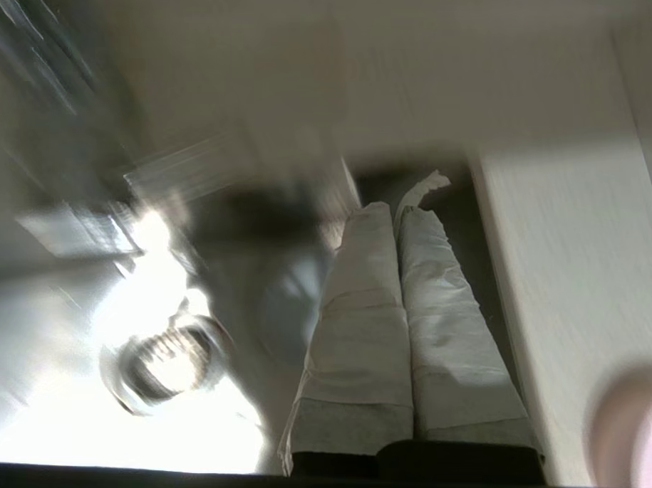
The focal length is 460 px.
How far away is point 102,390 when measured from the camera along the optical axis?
44.8 centimetres

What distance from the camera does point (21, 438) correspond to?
1.400 feet

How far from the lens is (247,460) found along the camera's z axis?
46.7 centimetres

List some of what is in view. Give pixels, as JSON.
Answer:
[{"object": "counter", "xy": [573, 274]}]

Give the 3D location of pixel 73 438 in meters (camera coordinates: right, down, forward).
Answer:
(-0.236, 0.183, 0.436)

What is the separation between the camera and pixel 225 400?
47.2cm

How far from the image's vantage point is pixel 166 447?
0.453 meters

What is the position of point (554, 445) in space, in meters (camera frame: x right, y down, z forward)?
(0.171, 0.151, 0.332)

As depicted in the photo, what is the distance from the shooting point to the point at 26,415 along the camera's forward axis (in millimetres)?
431

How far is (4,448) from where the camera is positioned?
1.385ft

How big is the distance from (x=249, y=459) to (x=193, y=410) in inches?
3.03

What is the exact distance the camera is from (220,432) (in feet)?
1.529
